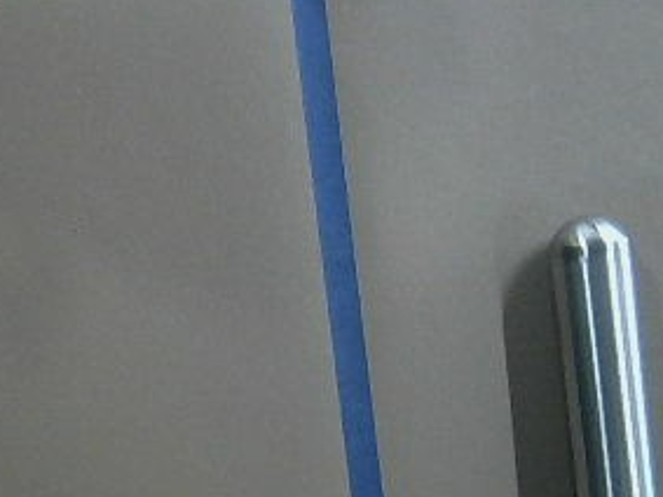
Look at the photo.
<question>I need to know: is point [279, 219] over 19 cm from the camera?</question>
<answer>Yes.</answer>
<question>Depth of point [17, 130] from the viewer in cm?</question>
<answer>~32.3 cm.</answer>
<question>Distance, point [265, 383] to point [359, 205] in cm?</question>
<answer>~6.0 cm.</answer>
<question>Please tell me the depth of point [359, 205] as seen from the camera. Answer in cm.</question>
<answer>~33.1 cm.</answer>
